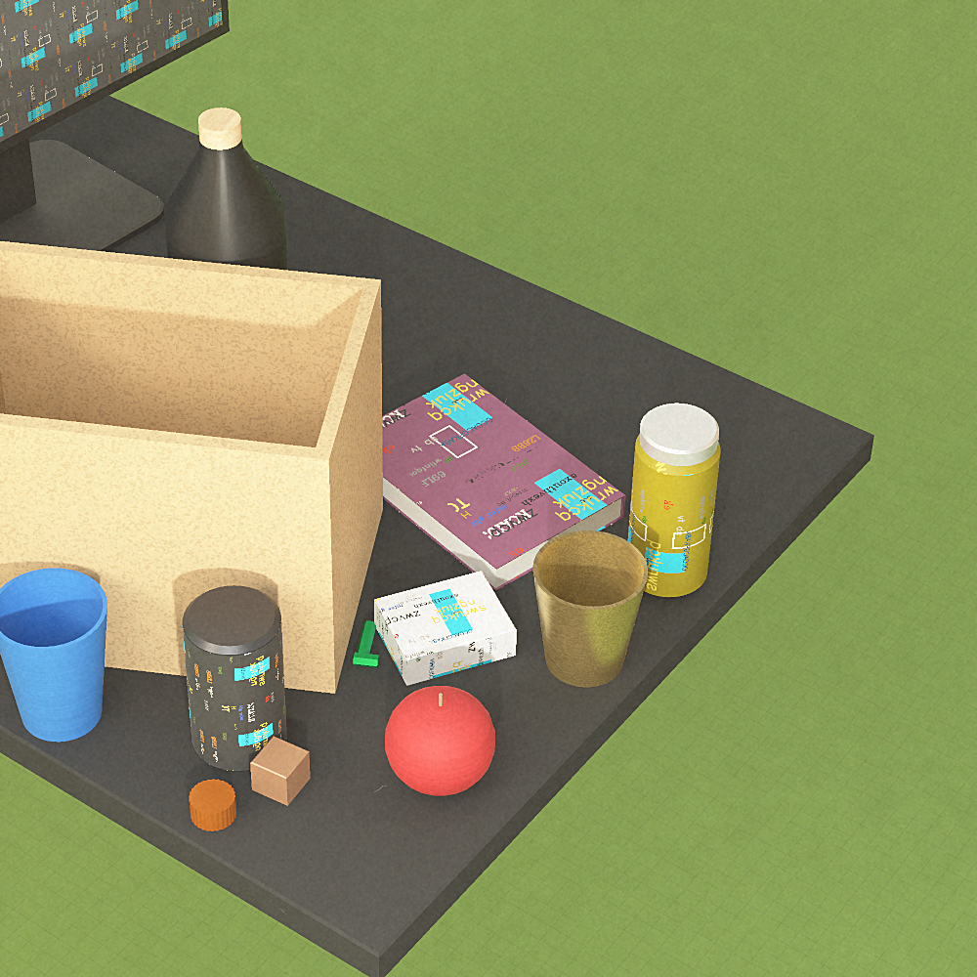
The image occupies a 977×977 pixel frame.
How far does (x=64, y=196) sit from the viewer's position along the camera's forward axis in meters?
2.227

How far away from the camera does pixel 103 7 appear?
2154 mm

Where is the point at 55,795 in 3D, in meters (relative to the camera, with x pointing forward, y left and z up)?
(2.686, 0.464, -0.329)

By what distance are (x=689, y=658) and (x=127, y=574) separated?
1.225 meters

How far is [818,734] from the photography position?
9.112ft

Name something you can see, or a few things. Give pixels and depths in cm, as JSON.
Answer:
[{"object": "cup", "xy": [588, 581], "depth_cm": 181.4}, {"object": "hex key", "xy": [365, 647], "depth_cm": 181.5}]

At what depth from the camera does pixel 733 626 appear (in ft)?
9.521

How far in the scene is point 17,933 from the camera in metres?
2.547

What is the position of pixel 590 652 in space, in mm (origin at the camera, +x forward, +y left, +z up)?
(1770, -72, -115)

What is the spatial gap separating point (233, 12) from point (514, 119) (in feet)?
1.710

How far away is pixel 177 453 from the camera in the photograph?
1.661m

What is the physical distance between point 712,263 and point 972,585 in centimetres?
68.6

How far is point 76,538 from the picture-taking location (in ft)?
5.662

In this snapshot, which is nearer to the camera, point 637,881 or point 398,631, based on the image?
point 398,631

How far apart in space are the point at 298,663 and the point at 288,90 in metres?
2.093

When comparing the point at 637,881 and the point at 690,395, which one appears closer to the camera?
the point at 690,395

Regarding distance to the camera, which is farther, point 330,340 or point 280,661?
point 330,340

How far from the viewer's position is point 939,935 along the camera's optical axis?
8.431ft
